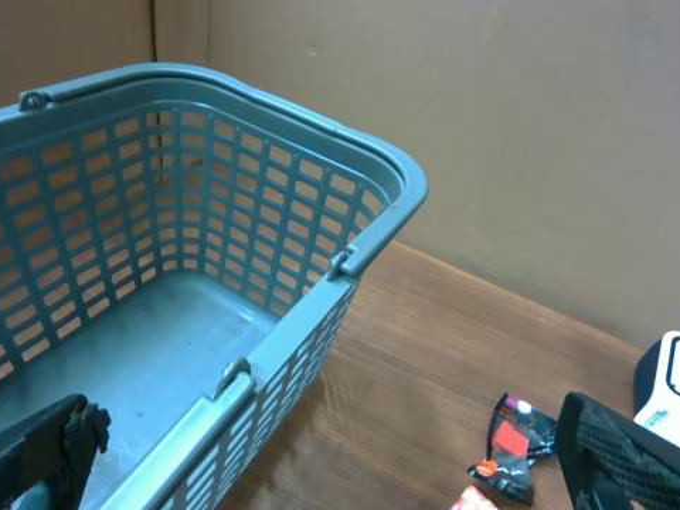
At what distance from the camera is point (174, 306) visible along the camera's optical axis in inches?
21.17

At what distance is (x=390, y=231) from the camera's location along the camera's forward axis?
29.6 cm

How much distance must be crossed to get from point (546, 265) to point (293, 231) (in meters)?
0.426

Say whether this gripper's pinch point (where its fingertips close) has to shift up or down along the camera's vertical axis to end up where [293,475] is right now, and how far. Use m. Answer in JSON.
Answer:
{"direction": "down", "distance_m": 0.181}

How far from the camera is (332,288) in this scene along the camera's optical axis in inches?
10.12

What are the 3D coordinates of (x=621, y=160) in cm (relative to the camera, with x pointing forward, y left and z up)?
(58.5, -35.5, 11.9)

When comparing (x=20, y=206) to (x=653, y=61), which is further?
(x=653, y=61)

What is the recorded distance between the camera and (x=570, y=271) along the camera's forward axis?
69.3 cm

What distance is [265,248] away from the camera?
533 mm

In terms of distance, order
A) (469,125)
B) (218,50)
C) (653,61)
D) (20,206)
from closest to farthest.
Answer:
(20,206), (653,61), (469,125), (218,50)

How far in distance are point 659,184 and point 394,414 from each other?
17.16 inches

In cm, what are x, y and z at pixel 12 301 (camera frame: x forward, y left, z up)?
(40.2, 29.5, -4.1)

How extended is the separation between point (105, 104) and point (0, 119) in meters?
0.089

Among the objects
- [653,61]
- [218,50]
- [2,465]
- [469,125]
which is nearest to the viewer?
[2,465]

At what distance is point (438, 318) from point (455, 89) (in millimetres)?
314

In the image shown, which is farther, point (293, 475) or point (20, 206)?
point (293, 475)

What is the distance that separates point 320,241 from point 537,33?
36.6 centimetres

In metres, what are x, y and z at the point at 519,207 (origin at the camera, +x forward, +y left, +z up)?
(0.674, -0.260, 0.069)

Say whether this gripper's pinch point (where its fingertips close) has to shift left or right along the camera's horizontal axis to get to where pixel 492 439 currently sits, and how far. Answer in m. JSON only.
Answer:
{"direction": "right", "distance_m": 0.171}

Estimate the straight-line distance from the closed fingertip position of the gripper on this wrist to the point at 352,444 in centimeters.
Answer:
42.1

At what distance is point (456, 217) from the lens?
2.380 ft

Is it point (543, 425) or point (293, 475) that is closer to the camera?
point (293, 475)

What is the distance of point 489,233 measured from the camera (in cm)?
71.5

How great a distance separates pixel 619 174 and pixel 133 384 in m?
0.627

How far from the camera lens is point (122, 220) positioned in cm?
47.7

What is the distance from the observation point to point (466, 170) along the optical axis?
0.678 metres

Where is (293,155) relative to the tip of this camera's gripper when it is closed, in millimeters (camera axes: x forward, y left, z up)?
(339, 40, 128)
